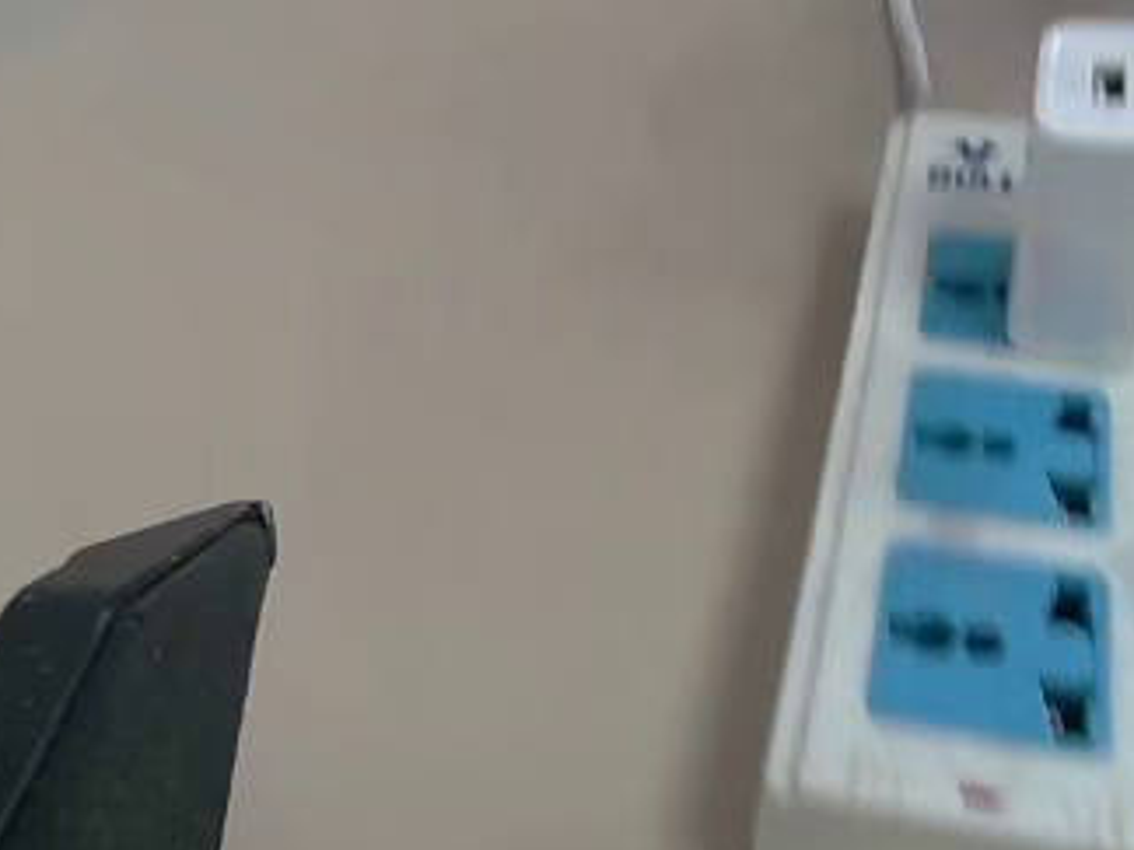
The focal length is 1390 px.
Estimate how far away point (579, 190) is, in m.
0.341
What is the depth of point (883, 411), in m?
0.234
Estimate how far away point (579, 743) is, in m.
0.233
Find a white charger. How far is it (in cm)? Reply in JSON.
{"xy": [1107, 75], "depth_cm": 21.8}
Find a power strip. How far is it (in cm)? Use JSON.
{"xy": [985, 757], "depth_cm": 18.8}
